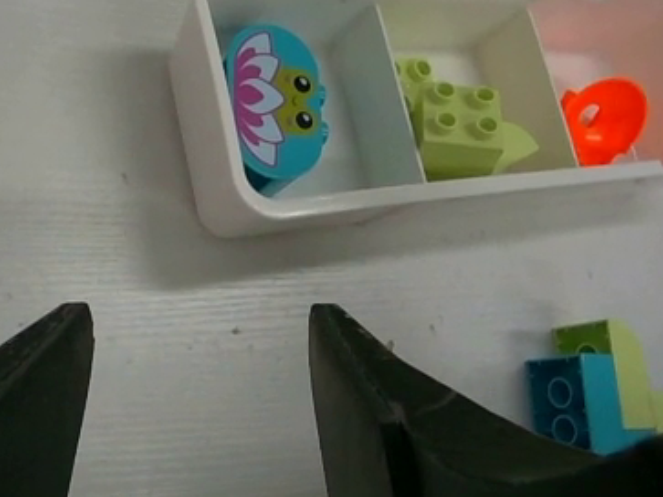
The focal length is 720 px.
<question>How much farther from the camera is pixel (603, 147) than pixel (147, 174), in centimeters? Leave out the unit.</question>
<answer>11.6</answer>
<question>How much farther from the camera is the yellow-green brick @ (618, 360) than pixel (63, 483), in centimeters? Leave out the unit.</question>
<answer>20.8</answer>
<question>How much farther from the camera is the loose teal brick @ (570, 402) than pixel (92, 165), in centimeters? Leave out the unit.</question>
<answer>5.9</answer>
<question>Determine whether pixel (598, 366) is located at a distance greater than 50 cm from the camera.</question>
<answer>no</answer>
